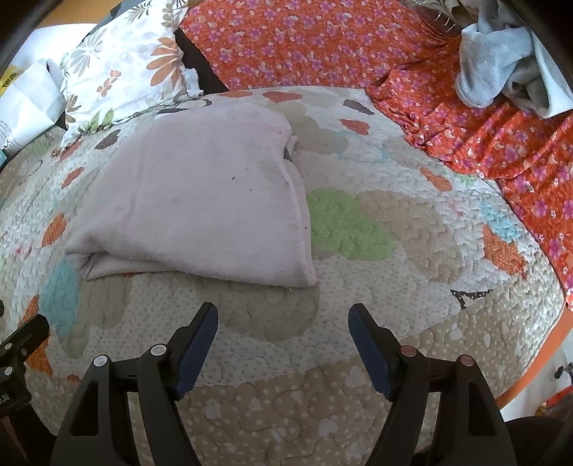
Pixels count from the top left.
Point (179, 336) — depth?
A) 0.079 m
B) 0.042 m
A
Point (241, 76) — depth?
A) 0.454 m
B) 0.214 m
A
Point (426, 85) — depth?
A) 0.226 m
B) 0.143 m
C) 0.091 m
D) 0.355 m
D
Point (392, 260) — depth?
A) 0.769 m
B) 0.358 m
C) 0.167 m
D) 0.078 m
C
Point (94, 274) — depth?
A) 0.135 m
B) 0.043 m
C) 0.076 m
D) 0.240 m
A
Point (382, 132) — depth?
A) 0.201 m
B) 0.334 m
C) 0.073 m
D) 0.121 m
B
